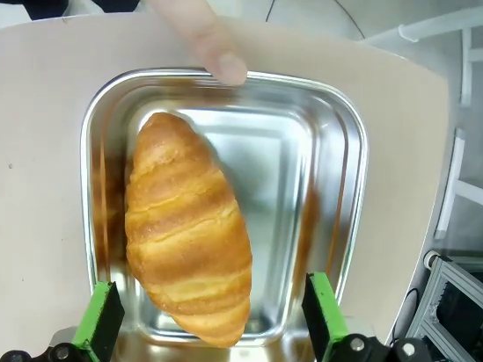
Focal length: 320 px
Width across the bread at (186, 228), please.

0.064 m

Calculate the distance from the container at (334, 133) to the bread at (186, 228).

0.089 m

